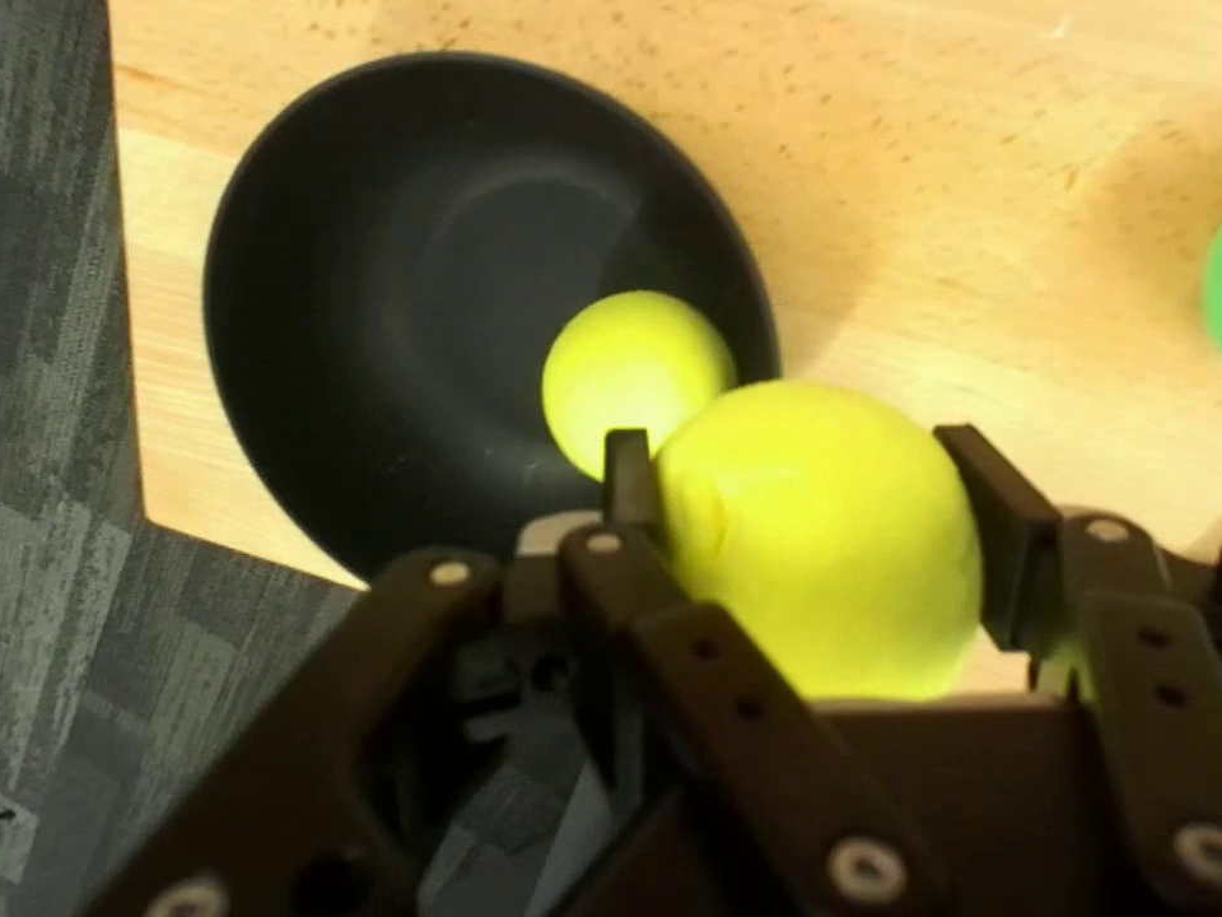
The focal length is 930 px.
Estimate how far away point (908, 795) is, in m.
0.082
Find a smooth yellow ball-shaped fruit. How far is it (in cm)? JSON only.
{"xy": [824, 536], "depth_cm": 13.4}
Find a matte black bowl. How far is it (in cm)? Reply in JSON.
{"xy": [461, 199], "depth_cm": 30.9}
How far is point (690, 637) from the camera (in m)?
0.094
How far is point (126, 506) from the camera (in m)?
1.444
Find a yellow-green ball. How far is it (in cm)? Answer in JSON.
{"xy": [637, 367], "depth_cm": 25.6}
